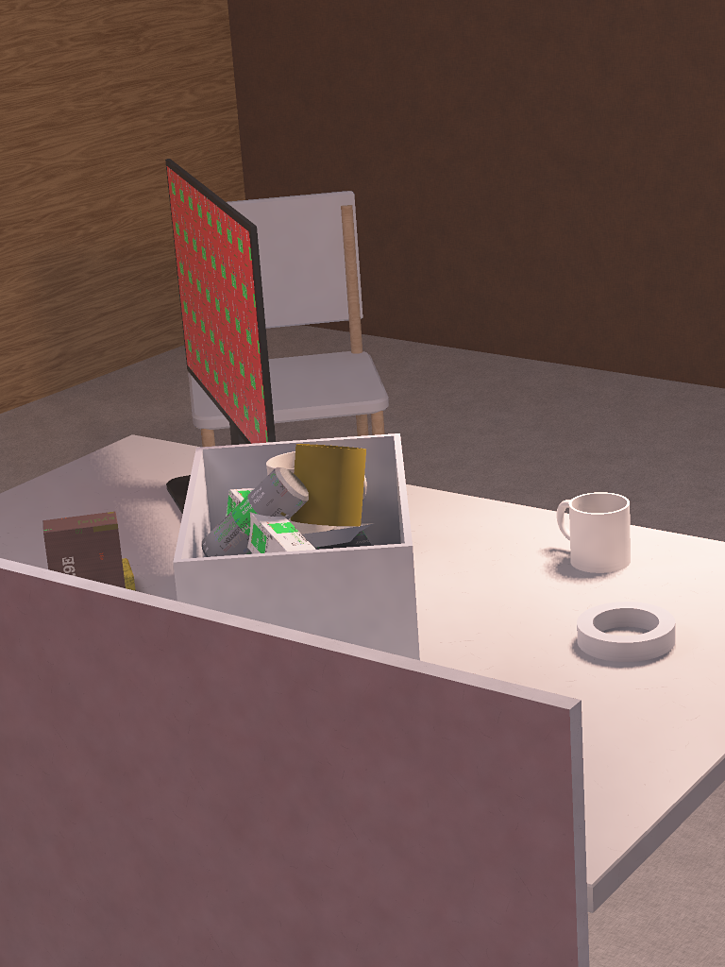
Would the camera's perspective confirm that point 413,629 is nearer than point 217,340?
Yes

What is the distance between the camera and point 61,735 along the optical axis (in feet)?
6.531

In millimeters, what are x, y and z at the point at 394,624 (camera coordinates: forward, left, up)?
(2058, -35, -155)

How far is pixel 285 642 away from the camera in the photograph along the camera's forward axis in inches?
68.86

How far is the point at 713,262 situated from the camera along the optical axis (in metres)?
5.442

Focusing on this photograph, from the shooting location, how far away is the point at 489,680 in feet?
5.375

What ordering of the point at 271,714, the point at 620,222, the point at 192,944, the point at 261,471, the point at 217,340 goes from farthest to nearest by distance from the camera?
the point at 620,222 → the point at 217,340 → the point at 261,471 → the point at 192,944 → the point at 271,714

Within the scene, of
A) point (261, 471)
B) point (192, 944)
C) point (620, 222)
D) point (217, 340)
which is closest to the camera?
point (192, 944)

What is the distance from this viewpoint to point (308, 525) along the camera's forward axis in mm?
2299

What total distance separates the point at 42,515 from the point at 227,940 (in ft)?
2.986

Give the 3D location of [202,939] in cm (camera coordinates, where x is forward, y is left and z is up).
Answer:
(196.3, 16.8, -47.7)

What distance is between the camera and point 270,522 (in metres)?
2.134

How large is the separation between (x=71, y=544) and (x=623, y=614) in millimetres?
649

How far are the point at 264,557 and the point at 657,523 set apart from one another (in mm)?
2695

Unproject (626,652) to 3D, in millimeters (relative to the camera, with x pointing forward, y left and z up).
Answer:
(2104, -296, -189)

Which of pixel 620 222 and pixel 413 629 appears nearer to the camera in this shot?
pixel 413 629

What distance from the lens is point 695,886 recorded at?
3.091 meters

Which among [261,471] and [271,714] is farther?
[261,471]

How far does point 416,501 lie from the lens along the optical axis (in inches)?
103.39

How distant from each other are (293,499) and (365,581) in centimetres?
16.0

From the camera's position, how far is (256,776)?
6.012 ft

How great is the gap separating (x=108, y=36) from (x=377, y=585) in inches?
166.22

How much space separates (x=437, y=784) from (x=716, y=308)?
157.01 inches
